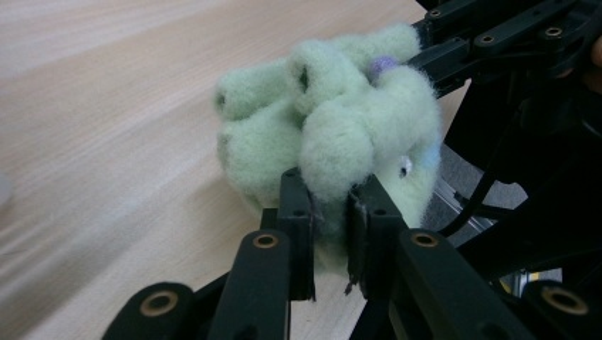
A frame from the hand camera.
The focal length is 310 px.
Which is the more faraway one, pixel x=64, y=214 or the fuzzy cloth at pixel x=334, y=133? It would be pixel x=64, y=214.
